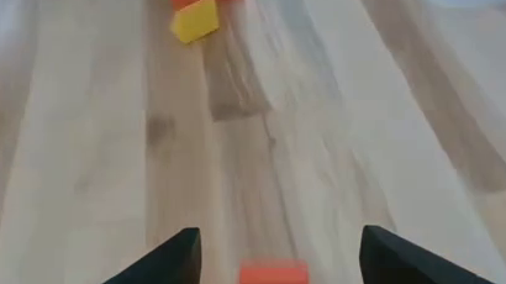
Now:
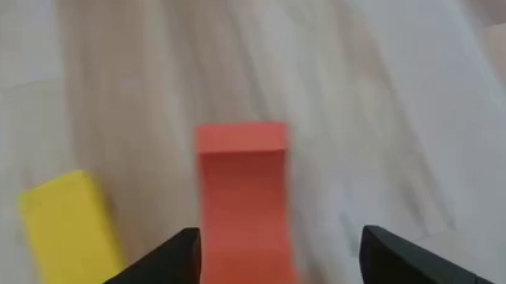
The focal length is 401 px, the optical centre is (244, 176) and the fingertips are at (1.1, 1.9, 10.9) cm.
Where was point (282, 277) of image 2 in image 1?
out of view
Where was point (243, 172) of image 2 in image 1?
out of view
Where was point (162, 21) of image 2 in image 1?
[222, 179]
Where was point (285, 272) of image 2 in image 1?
out of view
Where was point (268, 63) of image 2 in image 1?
[300, 213]
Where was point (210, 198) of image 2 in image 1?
out of view
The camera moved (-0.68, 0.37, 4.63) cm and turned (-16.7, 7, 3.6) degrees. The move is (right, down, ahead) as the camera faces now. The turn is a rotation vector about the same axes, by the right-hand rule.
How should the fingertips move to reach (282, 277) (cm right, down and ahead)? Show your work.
In image 1: out of view, so can't triangulate
Estimated depth ≈ 13.1 cm
Right of the camera = (x - centre x) · depth / focal length = (282 - 244) · 13.1 / 401 = 1.2 cm
Down from the camera = (y - centre y) · depth / focal length = (277 - 176) · 13.1 / 401 = 3.3 cm
From the fingertips = (right, down, depth) - fingertips = (1.2, 3.3, 13.1) - (1.1, 1.9, 10.9) = (0.1, 1.4, 2.2) cm
Between the fingers? no
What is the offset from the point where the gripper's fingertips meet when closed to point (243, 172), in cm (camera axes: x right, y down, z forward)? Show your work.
In image 1: out of view, so can't triangulate
Estimated depth ≈ 13.7 cm
Right of the camera = (x - centre x) · depth / focal length = (243 - 244) · 13.7 / 401 = 0.0 cm
Down from the camera = (y - centre y) · depth / focal length = (172 - 176) · 13.7 / 401 = -0.1 cm
From the fingertips = (right, down, depth) - fingertips = (0.0, -0.1, 13.7) - (1.1, 1.9, 10.9) = (-1.1, -2.0, 2.8) cm
Between the fingers? no
